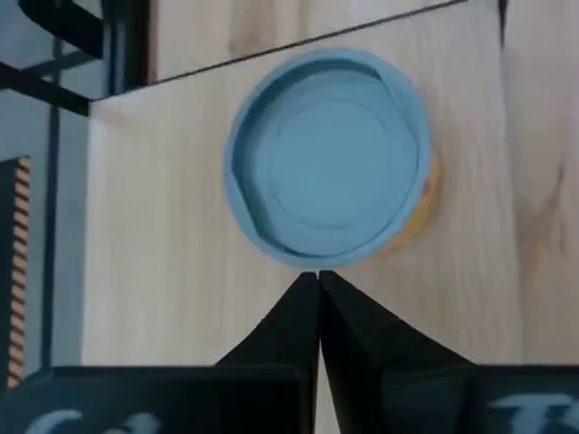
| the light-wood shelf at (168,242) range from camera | 18 cm |
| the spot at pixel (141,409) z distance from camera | 4 cm |
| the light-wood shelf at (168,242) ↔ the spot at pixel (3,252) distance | 125 cm |
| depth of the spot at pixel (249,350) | 6 cm |
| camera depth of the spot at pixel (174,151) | 18 cm |
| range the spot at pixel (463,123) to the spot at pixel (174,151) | 12 cm |
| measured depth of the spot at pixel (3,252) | 113 cm |
